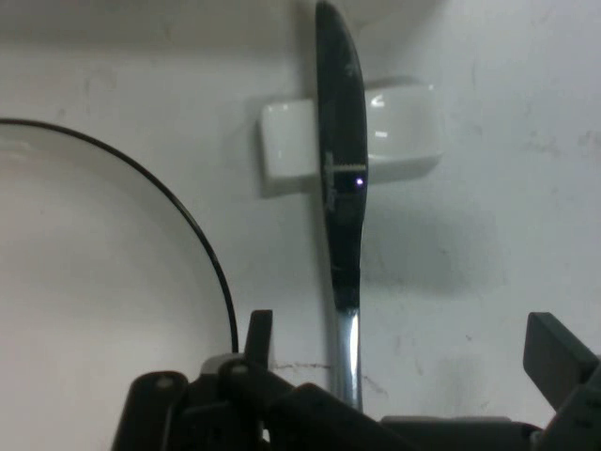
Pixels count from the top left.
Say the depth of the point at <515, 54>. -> It's roughly 240 mm from the lens.
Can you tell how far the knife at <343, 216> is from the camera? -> Around 222 mm.
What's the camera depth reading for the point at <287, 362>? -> I'd estimate 238 mm.
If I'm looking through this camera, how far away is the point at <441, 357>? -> The camera is 238 mm from the point at <441, 357>.
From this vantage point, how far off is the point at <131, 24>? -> I'd say 243 mm.
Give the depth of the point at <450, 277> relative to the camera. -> I'd say 238 mm.
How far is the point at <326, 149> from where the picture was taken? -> Somewhere near 221 mm.
